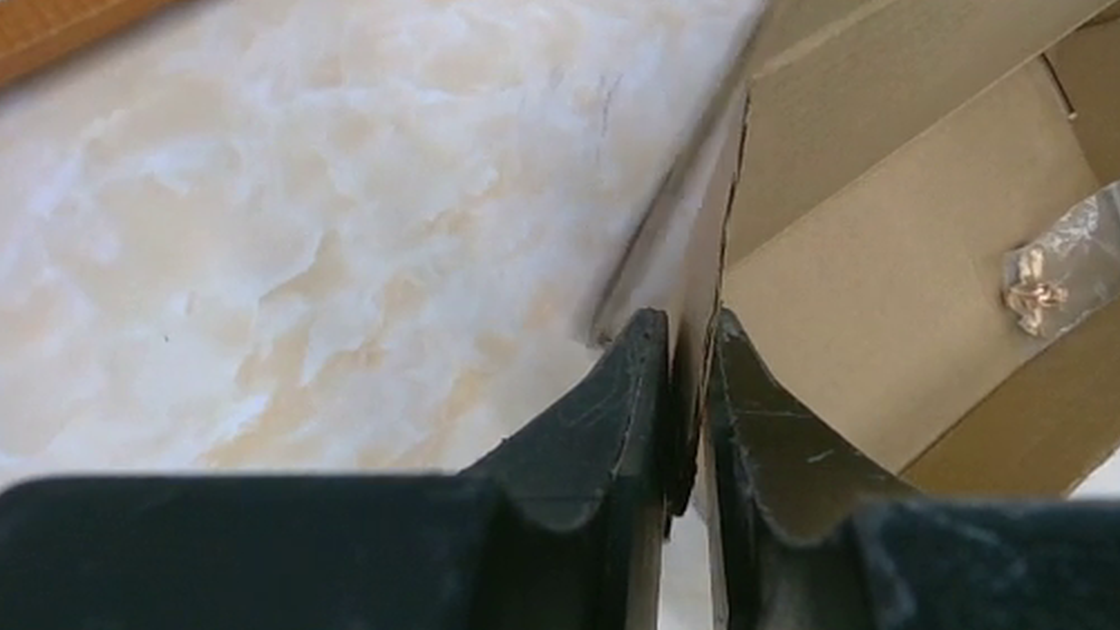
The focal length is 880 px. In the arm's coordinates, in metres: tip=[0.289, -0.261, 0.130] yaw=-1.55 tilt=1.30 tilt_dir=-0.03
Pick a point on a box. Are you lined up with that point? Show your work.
Box: at (1011, 103)
Where the gripper would land if lowered vertically: (614, 445)
Offset right in the image ≈ 0.124 m
Offset up in the image ≈ 0.109 m
Image right, in the arm's axes = (cos(yaw), sin(yaw)) = (cos(-1.55), sin(-1.55)) = (0.021, -1.000)
Image up, in the arm's axes = (-sin(yaw), cos(yaw)) = (1.000, 0.021)
Move = offset right × image right + offset up × image up = 0.124 × (0.021, -1.000) + 0.109 × (1.000, 0.021) = (0.112, -0.122) m
New position = tip + move = (0.289, -0.261) + (0.112, -0.122) = (0.401, -0.383) m
Distance to move = √(0.112² + (-0.122)²) = 0.166 m
Lined up (within 0.02 m)? 0.166 ≥ 0.02, so no
